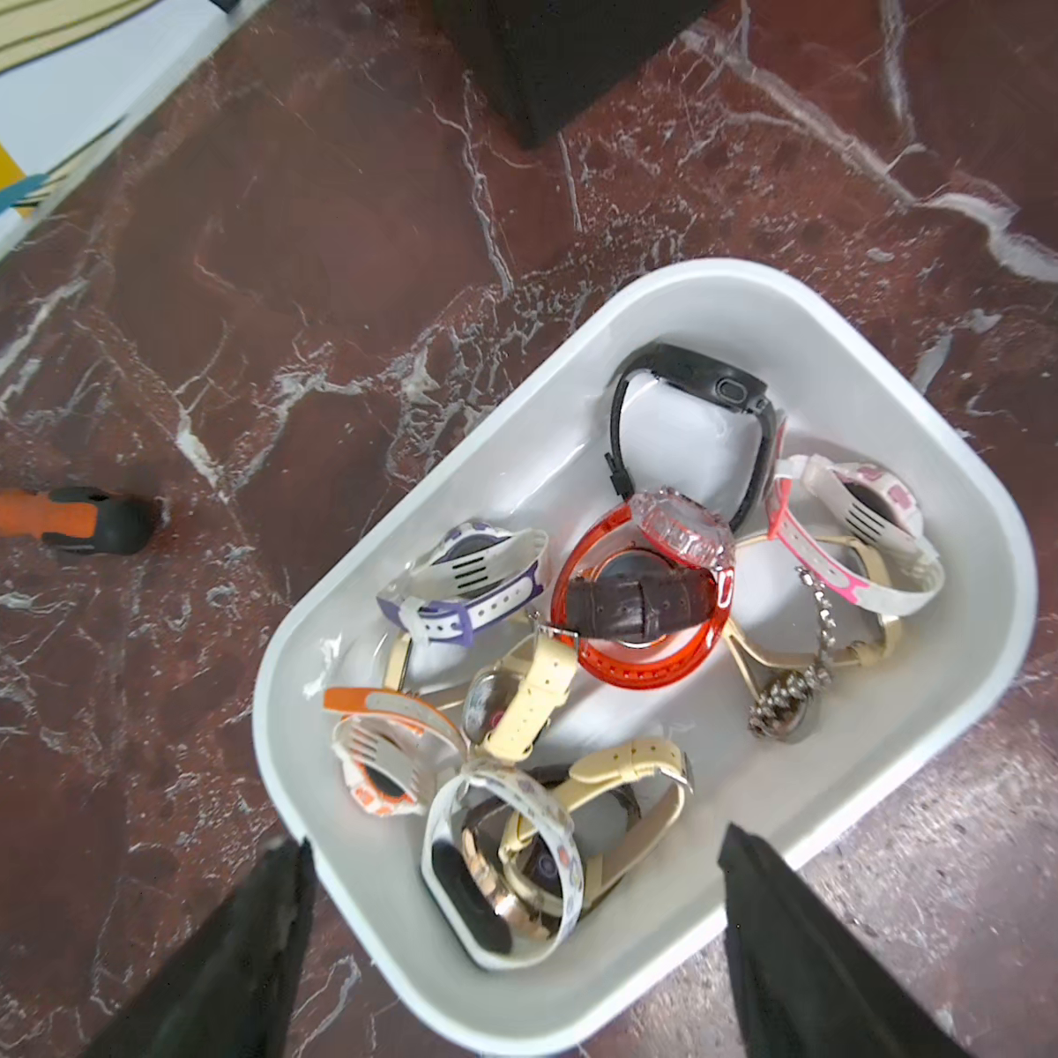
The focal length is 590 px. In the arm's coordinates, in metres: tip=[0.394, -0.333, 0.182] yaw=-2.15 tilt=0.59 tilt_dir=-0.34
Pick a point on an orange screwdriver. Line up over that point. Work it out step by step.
Orange screwdriver: at (79, 519)
Spot straight below the gripper: (577, 689)
Error right in the image ≈ -0.227 m
Error up in the image ≈ 0.073 m
Image right, in the arm's axes = (cos(yaw), sin(yaw)) = (cos(-2.15), sin(-2.15)) = (-0.547, -0.837)
Image up, in the arm's axes = (-sin(yaw), cos(yaw)) = (0.837, -0.547)
Move = error right × image right + error up × image up = -0.227 × (-0.547, -0.837) + 0.073 × (0.837, -0.547) = (0.185, 0.150) m
Goal = tip + move = (0.394, -0.333) + (0.185, 0.150) = (0.579, -0.183) m
Length of the move = √(0.185² + 0.150²) = 0.238 m
Lined up before moving (within 0.02 m)? 0.238 ≥ 0.02, so no
